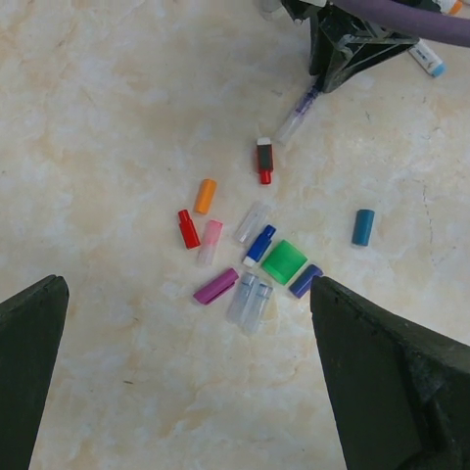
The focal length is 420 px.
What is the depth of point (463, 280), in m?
0.349
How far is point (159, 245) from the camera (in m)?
0.381
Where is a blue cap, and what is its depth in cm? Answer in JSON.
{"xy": [300, 286], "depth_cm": 35.5}
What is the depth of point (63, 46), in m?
0.408
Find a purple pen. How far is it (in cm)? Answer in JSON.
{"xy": [221, 283], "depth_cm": 36.3}
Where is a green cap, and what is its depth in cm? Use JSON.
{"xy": [285, 259], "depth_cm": 35.4}
